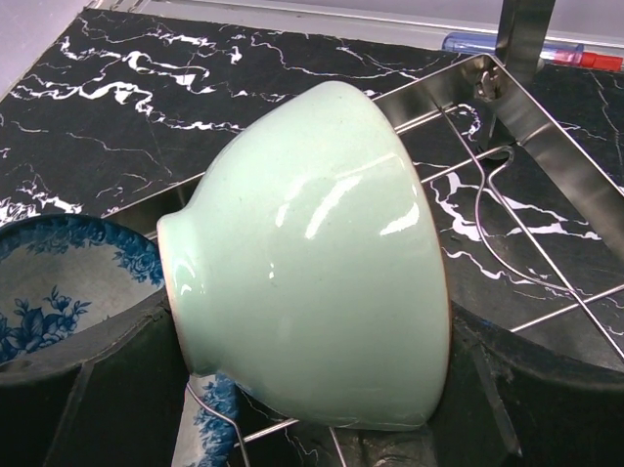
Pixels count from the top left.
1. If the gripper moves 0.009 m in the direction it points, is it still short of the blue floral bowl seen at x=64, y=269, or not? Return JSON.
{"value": true}
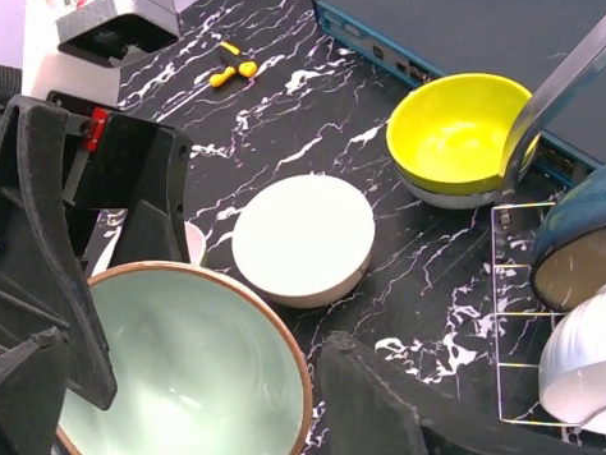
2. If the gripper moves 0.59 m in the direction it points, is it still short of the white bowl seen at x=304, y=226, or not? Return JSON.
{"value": false}
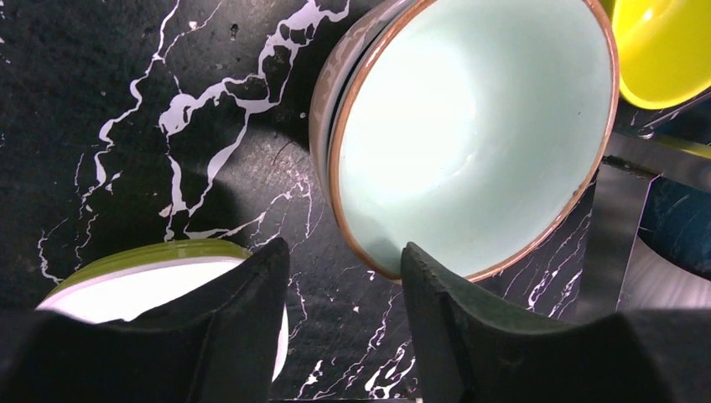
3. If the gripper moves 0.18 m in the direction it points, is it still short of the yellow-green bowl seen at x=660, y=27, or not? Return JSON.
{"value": false}
